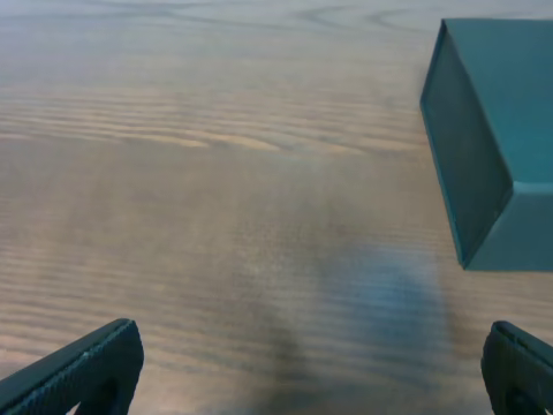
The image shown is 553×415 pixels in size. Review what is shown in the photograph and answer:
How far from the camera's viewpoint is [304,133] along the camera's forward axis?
330mm

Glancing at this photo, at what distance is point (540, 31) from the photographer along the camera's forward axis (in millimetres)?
263

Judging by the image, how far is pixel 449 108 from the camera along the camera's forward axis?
266mm

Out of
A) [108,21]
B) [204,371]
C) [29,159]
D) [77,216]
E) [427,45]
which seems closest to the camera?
[204,371]

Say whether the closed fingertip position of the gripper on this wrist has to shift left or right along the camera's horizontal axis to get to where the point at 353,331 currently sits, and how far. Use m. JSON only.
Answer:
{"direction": "right", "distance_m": 0.038}

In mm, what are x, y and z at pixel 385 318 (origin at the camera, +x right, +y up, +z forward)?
(66, -67, 220)

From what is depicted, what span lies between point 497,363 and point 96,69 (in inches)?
17.64

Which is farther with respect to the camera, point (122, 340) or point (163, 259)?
point (163, 259)

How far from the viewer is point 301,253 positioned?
0.253m

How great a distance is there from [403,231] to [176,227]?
0.161 meters

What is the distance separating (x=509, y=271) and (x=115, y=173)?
301mm

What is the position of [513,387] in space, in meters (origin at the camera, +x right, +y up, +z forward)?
(0.052, -0.040, 0.077)

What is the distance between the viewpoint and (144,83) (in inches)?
15.41

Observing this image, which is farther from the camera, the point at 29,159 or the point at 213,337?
the point at 29,159

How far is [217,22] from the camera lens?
0.470 meters

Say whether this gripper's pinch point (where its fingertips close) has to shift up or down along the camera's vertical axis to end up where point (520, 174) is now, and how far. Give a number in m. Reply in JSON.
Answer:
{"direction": "up", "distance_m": 0.050}

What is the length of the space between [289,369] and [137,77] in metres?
0.332

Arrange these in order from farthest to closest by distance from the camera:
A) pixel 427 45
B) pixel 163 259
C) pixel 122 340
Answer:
pixel 427 45 → pixel 163 259 → pixel 122 340

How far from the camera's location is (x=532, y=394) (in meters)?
0.071

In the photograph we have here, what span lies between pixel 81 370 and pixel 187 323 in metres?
0.157

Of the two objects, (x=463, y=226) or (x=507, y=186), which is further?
(x=463, y=226)

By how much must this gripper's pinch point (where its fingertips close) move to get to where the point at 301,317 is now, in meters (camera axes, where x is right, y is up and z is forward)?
(0.008, -0.032, 0.130)

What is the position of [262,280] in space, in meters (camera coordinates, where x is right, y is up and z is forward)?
(-0.009, -0.047, 0.242)

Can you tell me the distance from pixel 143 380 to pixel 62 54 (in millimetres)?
387

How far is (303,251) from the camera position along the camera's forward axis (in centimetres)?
25.3

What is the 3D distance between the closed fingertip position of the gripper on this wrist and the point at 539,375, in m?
0.051

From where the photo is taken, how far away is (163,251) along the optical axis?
0.261 metres
